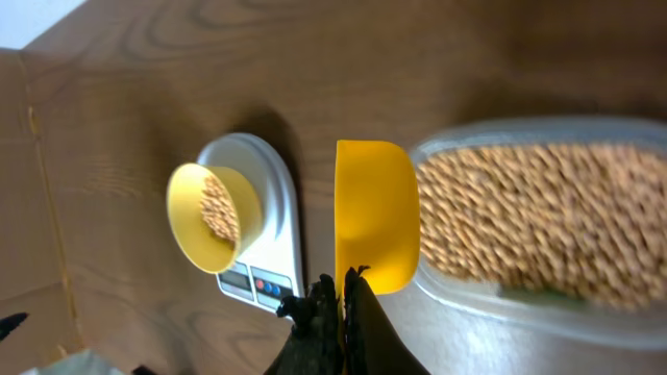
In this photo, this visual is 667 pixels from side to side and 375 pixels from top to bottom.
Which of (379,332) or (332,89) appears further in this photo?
(332,89)

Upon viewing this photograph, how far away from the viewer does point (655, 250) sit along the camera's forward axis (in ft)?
0.591

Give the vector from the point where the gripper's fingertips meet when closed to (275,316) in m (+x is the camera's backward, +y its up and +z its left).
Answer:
(-0.348, -0.136, 0.071)

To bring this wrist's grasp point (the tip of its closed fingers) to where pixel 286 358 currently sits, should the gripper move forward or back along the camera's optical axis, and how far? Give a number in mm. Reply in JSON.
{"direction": "back", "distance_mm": 34}

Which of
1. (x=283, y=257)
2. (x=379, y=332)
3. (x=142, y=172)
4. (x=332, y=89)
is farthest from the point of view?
(x=142, y=172)

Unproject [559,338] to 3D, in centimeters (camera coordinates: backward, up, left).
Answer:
(-25.6, -11.7, -17.5)

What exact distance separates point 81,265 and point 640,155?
104.5 cm

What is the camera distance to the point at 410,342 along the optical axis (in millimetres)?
332

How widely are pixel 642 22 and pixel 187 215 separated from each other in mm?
426

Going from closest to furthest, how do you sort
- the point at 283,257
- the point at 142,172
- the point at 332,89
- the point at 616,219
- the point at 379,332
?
the point at 379,332
the point at 616,219
the point at 332,89
the point at 283,257
the point at 142,172

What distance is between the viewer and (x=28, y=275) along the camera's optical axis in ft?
2.793

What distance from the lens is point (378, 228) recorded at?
0.372ft

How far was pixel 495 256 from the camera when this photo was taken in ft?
0.735

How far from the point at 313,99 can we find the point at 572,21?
0.719 ft

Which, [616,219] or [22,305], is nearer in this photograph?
[616,219]

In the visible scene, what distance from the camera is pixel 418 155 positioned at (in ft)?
0.726

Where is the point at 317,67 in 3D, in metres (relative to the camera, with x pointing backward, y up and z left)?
(-0.338, 0.119, 0.013)

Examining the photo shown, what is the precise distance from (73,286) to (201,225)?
76.7cm

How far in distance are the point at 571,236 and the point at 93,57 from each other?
0.754 meters

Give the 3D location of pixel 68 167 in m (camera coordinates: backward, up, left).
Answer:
(-0.772, 0.043, 0.604)

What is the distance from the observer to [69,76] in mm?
682

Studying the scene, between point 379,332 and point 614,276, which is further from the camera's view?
point 614,276

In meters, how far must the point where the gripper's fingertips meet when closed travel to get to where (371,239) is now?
0.029

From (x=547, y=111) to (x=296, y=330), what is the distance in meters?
0.243

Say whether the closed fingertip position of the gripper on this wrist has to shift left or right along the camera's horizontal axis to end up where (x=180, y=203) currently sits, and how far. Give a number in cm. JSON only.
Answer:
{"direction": "left", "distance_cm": 17.3}

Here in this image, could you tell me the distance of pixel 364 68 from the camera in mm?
309

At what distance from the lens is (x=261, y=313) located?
458mm
